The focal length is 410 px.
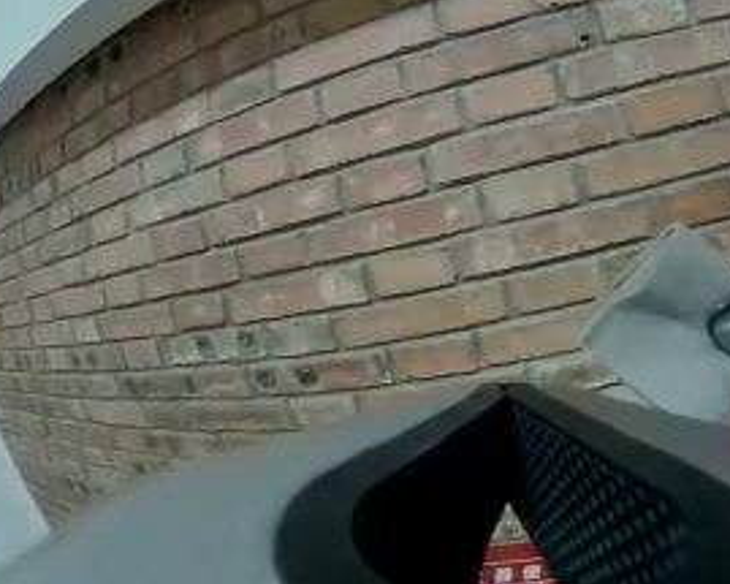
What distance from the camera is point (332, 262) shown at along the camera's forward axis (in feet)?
1.85

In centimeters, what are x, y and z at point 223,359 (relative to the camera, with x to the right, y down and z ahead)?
(-22.6, 11.1, 69.1)

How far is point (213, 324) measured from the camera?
0.68 m

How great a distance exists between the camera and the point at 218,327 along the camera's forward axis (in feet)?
2.23

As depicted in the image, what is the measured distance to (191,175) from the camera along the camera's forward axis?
2.058 feet

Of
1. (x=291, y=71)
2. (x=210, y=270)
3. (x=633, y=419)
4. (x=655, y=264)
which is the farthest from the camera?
(x=210, y=270)

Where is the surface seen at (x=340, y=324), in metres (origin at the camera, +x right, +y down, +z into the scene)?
(-0.033, 0.044, 0.580)

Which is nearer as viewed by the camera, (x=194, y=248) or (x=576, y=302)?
(x=576, y=302)

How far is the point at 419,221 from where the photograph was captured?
0.50 m

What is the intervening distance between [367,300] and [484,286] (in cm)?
15.5

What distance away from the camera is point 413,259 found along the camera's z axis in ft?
1.68

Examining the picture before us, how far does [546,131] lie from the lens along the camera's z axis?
40.3 cm

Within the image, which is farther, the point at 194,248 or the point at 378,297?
the point at 194,248

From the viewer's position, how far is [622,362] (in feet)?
0.68

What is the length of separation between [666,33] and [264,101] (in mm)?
532

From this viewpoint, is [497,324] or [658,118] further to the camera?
[497,324]

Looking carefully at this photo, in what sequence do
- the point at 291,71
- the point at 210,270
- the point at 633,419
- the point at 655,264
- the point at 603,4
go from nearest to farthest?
the point at 633,419 < the point at 655,264 < the point at 603,4 < the point at 291,71 < the point at 210,270

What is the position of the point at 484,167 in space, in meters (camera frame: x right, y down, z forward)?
(0.135, -0.143, 0.444)

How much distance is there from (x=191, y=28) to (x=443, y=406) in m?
0.70

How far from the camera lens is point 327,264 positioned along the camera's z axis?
1.864 feet

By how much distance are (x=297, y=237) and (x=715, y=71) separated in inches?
22.62

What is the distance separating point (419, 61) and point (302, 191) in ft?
0.76

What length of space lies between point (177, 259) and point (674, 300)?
0.69 m
